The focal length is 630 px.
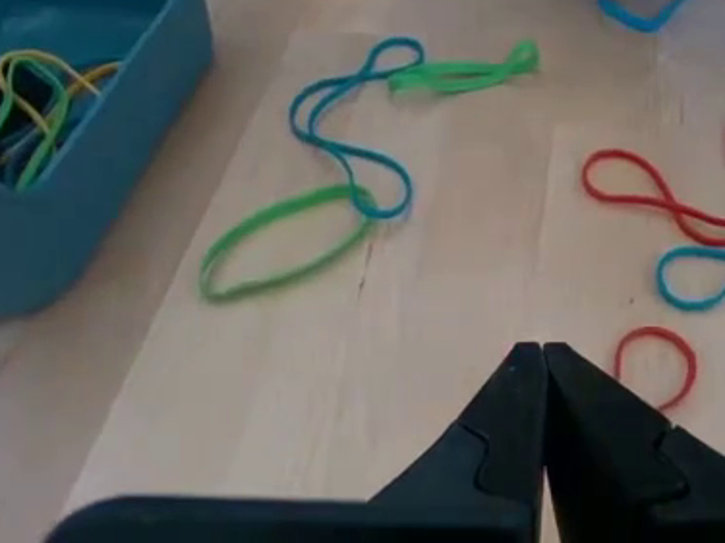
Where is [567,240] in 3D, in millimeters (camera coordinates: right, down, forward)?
(83, -12, 243)

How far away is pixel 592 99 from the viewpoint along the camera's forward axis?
286 millimetres

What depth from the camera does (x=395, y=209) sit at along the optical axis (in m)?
0.26

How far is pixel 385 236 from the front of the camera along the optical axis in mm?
258

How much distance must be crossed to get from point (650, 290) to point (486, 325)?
0.213 ft

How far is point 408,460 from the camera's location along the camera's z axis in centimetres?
20.5

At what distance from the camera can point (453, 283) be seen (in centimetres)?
24.0

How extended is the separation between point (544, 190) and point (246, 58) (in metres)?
0.17

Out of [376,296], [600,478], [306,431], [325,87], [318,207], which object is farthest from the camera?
[325,87]

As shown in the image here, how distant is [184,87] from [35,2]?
112 millimetres

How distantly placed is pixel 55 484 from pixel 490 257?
0.17m

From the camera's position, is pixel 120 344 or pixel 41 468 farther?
pixel 120 344

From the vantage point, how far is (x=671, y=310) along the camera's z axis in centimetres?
21.9

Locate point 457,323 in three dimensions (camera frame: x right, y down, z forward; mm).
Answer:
(36, 19, 230)

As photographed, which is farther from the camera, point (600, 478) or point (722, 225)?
point (722, 225)

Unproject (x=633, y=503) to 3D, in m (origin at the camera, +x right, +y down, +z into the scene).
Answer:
(0.025, 0.022, 0.056)

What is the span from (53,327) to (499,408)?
8.81 inches

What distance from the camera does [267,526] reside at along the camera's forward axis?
0.04 m

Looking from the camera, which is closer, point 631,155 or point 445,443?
point 445,443

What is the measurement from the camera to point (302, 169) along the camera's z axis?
28.6 centimetres

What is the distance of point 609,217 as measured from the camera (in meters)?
0.25

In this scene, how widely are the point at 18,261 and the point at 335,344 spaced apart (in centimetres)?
11.0

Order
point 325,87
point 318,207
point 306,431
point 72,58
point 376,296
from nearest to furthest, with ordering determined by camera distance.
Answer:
point 306,431
point 376,296
point 318,207
point 325,87
point 72,58
